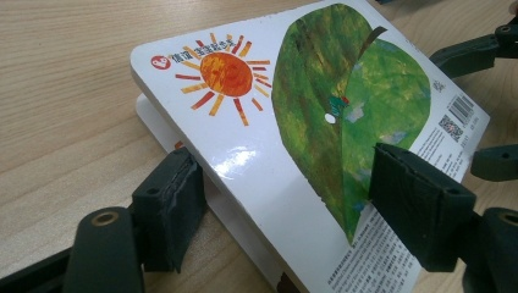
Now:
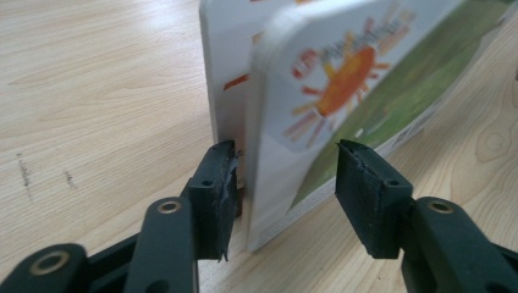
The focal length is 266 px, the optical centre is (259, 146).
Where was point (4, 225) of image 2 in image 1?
out of view
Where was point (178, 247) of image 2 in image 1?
on the gripper
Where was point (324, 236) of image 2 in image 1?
hidden
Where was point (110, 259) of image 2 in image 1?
on the gripper
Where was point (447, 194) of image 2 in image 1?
hidden
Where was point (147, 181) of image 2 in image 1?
[63, 123]
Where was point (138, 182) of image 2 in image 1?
[48, 123]
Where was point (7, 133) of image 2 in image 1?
out of view
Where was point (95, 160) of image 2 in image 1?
out of view
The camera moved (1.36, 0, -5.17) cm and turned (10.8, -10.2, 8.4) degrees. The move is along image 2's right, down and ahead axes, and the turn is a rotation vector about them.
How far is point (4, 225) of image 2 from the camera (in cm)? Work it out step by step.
In image 1: out of view, so can't triangulate
Depth: about 14.5 cm
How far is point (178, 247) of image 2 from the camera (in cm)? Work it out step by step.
In image 1: it moves with the camera, so can't triangulate
Depth: about 5.6 cm
